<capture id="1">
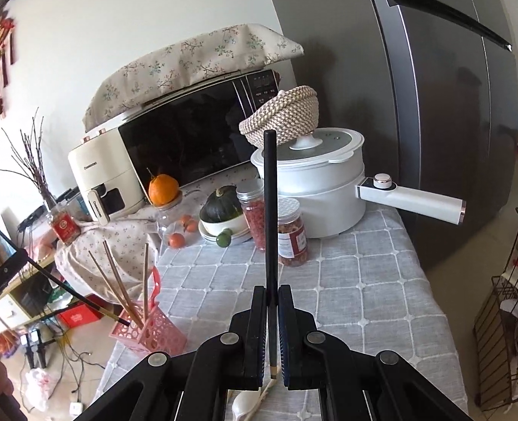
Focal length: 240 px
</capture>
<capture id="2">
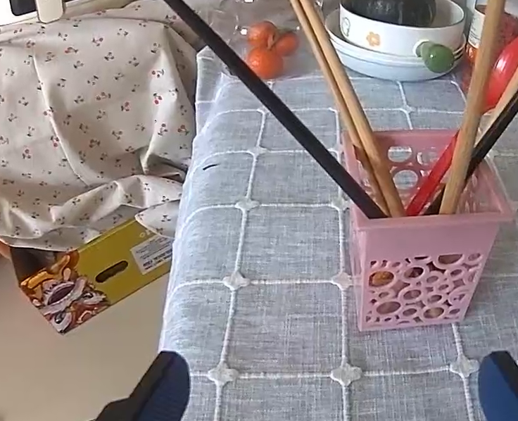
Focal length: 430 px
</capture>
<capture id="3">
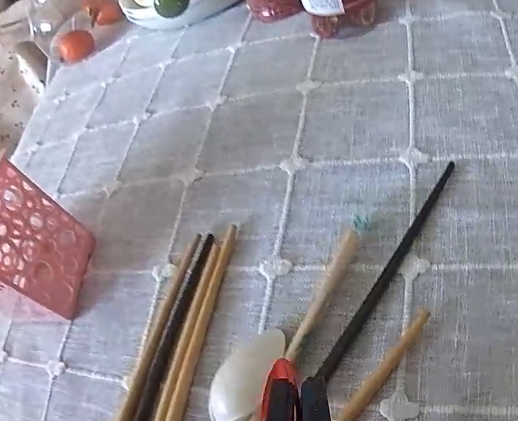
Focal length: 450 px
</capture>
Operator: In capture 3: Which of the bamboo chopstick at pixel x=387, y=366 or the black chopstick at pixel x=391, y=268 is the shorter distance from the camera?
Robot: The bamboo chopstick.
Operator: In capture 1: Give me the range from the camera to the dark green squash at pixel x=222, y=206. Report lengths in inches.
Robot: 20.7 inches.
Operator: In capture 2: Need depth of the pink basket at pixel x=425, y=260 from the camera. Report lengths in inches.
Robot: 8.1 inches.
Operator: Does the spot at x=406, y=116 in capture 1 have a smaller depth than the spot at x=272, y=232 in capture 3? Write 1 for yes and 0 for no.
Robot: 0
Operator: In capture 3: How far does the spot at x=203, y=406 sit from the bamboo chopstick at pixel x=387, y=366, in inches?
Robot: 3.7 inches.
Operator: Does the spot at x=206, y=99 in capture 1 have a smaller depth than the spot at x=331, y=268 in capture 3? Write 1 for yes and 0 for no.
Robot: 0
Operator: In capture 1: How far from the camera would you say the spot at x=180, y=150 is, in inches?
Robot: 23.9 inches.
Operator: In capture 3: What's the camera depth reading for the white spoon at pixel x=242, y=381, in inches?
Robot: 7.8 inches.
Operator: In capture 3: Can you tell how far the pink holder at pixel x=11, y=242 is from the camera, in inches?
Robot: 9.5 inches.
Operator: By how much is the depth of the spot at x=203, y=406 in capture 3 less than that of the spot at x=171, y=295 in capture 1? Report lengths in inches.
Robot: 9.7 inches.
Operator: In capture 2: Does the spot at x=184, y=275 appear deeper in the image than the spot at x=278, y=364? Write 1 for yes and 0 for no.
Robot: 1
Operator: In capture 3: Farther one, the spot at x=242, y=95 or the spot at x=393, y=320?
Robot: The spot at x=242, y=95.
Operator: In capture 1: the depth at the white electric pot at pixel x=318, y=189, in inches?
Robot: 15.9 inches.
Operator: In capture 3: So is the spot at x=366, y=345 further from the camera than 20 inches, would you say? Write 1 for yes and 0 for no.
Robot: 0
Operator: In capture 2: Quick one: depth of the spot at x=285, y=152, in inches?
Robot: 15.2 inches.
